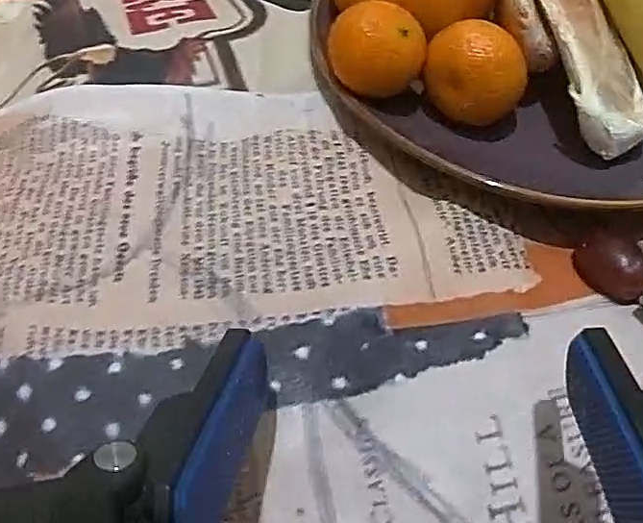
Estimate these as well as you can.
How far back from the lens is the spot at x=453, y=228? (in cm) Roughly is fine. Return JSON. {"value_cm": 18}
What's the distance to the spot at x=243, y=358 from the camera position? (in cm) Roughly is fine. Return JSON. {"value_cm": 11}
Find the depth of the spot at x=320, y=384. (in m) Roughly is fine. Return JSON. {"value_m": 0.15}
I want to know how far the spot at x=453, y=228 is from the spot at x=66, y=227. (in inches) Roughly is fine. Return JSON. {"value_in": 5}
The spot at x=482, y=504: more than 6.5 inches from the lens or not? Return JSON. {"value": false}
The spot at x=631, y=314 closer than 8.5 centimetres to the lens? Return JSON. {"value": false}
